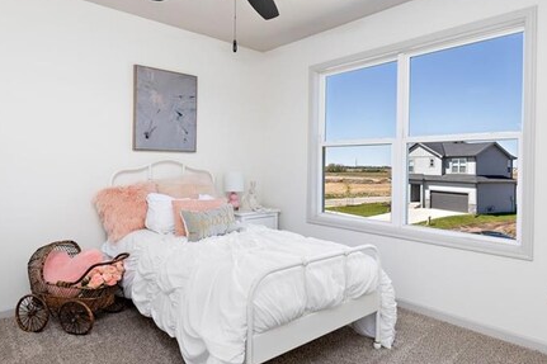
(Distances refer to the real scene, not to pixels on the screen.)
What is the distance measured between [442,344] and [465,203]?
1109 millimetres

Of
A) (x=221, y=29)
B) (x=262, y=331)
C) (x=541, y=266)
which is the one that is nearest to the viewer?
(x=262, y=331)

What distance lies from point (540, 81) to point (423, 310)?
1894mm

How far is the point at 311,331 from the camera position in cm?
213

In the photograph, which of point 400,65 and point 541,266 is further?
point 400,65

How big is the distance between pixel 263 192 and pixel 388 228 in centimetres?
174

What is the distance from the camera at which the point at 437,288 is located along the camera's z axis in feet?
9.81

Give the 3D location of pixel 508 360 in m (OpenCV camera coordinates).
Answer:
(1.46, 1.11, 2.34)

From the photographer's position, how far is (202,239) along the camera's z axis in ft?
9.46

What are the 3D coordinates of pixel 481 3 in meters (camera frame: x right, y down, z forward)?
(1.53, -1.31, 2.68)

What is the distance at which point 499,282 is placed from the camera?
265 cm

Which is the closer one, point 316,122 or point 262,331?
point 262,331

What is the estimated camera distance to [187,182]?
387cm

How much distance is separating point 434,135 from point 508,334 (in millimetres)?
1549

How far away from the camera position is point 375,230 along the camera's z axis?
11.3 feet

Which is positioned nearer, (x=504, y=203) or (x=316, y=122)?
(x=504, y=203)

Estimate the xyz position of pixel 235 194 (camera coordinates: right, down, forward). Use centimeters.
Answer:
(-42, 14, 422)

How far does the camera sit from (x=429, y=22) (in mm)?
2983

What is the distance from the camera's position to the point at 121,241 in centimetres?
315

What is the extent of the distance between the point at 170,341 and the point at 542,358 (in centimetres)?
239

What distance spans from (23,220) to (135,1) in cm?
203

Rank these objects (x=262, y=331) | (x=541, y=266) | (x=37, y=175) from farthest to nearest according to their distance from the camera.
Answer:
1. (x=37, y=175)
2. (x=541, y=266)
3. (x=262, y=331)

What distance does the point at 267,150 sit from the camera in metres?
4.58
